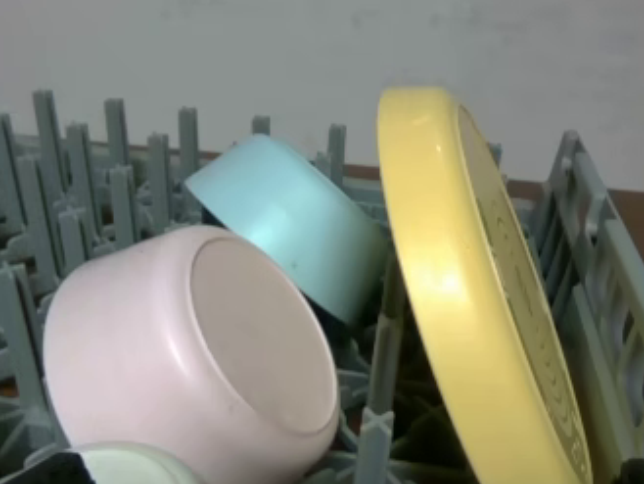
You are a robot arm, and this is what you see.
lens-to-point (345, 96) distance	59.0 cm
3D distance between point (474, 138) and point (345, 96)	35.5 cm
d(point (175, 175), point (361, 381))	23.1 cm
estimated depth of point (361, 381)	33.2 cm
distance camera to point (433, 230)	17.9 cm
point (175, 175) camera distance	48.0 cm
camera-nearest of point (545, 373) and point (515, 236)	point (545, 373)
